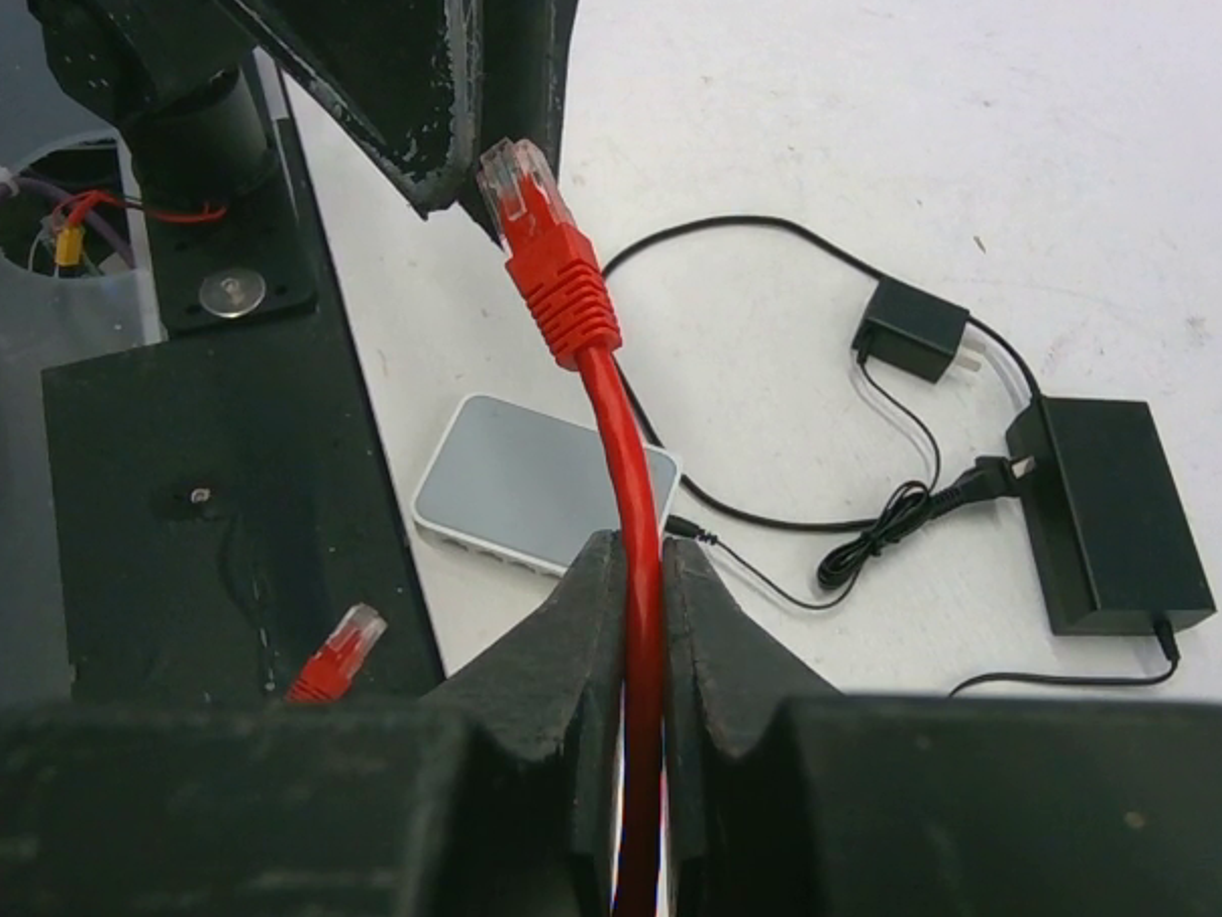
Input: If this photo were flipped vertically, top to bottom, would the plug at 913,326 be on the left or right side of the black adapter brick at 1103,510?
Output: Left.
Input: Which border of the frame, right or left, lies nearest the plug?
Output: Right.
